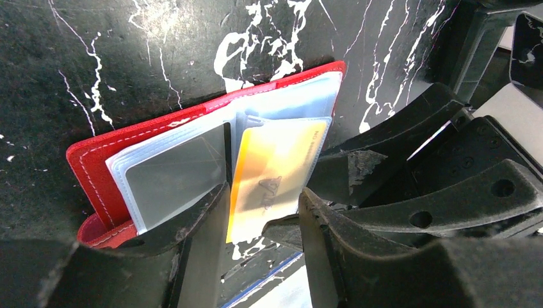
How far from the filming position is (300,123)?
0.481 feet

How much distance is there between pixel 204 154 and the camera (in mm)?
139

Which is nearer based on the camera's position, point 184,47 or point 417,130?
point 184,47

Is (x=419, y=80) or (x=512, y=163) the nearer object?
(x=512, y=163)

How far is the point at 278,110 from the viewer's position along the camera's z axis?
15.9 cm

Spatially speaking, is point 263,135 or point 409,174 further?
point 409,174

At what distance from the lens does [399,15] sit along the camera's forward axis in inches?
7.67

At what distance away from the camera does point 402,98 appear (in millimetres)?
285

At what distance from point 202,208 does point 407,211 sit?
0.310 feet

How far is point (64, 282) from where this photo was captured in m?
0.034

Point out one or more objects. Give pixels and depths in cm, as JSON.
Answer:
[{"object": "orange credit card", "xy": [272, 171], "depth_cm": 15.7}]

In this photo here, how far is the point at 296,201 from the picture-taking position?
18.4cm

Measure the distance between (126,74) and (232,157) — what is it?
0.228ft

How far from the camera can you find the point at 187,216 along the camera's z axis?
0.100m

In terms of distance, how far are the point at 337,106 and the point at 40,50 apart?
7.09 inches

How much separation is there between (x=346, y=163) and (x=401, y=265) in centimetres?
13.6

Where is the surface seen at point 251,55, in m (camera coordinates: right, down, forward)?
(-0.007, -0.049, 0.134)

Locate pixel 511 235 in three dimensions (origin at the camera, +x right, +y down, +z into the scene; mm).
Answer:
(104, 33, 117)
